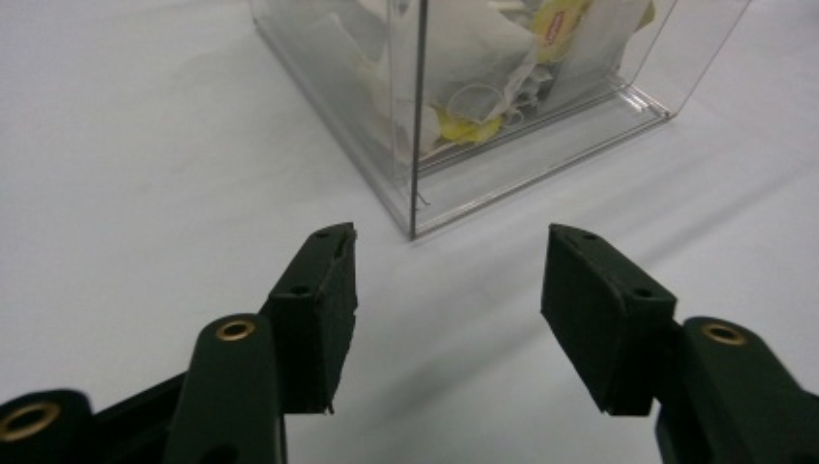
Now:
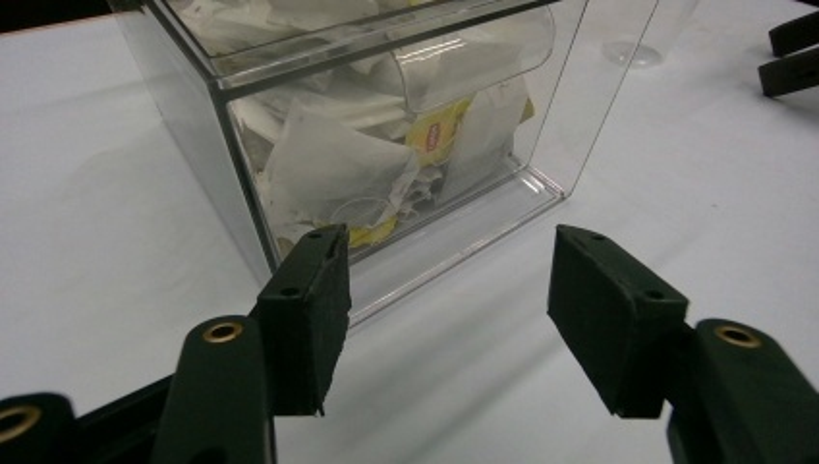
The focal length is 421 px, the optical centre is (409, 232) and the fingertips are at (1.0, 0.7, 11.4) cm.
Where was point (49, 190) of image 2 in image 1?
[153, 85]
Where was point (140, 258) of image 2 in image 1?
[243, 148]
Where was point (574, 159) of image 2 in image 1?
[679, 85]
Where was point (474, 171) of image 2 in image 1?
[579, 81]
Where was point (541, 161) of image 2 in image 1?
[645, 82]
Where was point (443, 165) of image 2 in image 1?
[556, 64]
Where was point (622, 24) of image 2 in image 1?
out of view
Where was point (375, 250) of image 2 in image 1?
[477, 152]
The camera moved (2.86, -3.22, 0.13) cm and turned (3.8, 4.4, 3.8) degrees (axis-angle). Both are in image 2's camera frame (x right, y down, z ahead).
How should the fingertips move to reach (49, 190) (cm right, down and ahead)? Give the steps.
Same point in image 1: (153, 85)
Lens distortion: small
With the camera's turn undone = (153, 85) rotated by (-3.8, -4.4, -3.8) degrees = (103, 128)
Disparity in y = 128 − 190 = -62 px
Pixels from centre = 128 − 232 = -104 px
Depth = (focal length × move down − pixels from centre × move ahead) ÷ disparity = (421 × (-3.22) − (-104) × 0.13) ÷ (-62) = (-1355.62 − (-13.52)) ÷ (-62) = -1342.1 ÷ (-62) = 21.6 cm
Right of the camera ≈ -18.7 cm
Down from the camera ≈ -2.2 cm
Offset = (right, down, depth) − fingertips = (-18.7, -2.2, 21.6) − (1.0, 0.7, 11.4) = (-19.7, -2.9, 10.2) cm
Between the fingers? no
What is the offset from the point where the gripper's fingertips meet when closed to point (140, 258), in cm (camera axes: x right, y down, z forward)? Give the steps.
Same point in image 1: (243, 148)
Lens distortion: small
With the camera's turn undone = (243, 148) rotated by (-3.8, -4.4, -3.8) degrees = (202, 187)
Disparity in y = 187 − 258 = -71 px
Pixels from centre = 187 − 232 = -45 px
Depth = (focal length × move down − pixels from centre × move ahead) ÷ disparity = (421 × (-3.22) − (-45) × 0.13) ÷ (-71) = (-1355.62 − (-5.85)) ÷ (-71) = -1349.77 ÷ (-71) = 19.0 cm
Right of the camera ≈ -12.3 cm
Down from the camera ≈ 1.2 cm
Offset = (right, down, depth) − fingertips = (-12.3, 1.2, 19.0) − (1.0, 0.7, 11.4) = (-13.3, 0.5, 7.6) cm
Between the fingers? no
